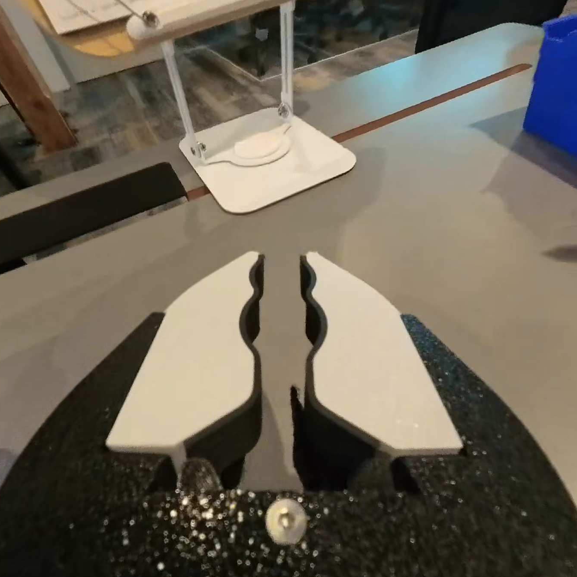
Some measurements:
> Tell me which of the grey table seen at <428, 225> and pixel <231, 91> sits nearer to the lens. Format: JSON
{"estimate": "grey table seen at <428, 225>"}
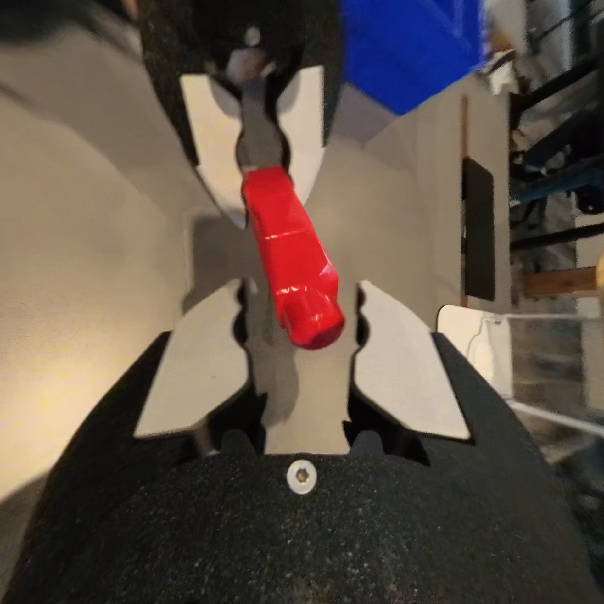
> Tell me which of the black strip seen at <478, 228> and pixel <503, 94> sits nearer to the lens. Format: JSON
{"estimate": "black strip seen at <478, 228>"}
